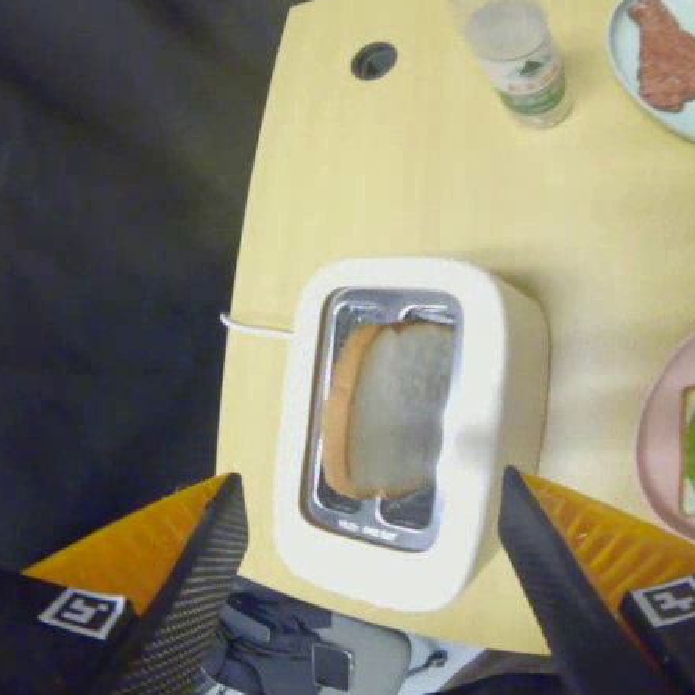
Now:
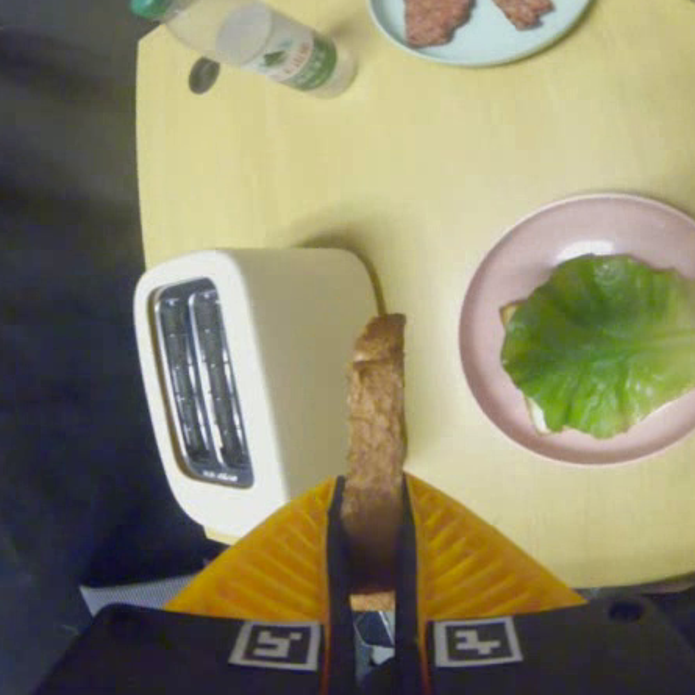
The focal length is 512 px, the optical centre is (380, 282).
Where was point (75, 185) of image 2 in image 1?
[163, 135]
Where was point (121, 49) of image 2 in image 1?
[266, 7]
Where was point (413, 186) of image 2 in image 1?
[611, 243]
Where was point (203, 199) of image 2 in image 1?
[342, 197]
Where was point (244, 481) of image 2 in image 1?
[413, 543]
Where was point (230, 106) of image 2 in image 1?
[403, 105]
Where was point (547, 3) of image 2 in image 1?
out of view
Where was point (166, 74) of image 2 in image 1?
[322, 49]
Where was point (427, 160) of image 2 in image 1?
[633, 220]
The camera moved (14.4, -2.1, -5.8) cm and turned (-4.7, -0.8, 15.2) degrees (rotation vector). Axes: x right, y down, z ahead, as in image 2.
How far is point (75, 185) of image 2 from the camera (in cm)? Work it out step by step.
Match in image 1: (163, 135)
Lens distortion: too large to triangulate
Depth by eye ≈ 71.4 cm
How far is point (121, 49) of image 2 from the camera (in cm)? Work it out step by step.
Match in image 1: (266, 7)
Lens distortion: too large to triangulate
Depth by eye ≈ 72.0 cm
